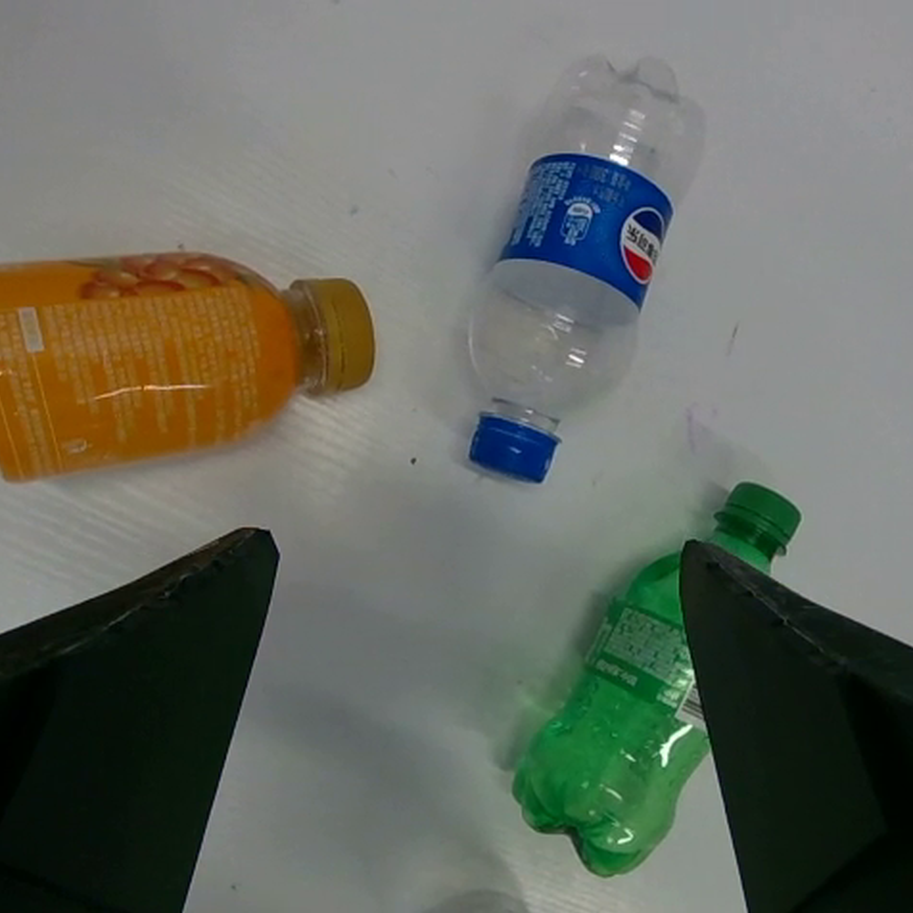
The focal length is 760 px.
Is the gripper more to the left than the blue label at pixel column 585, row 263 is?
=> Yes.
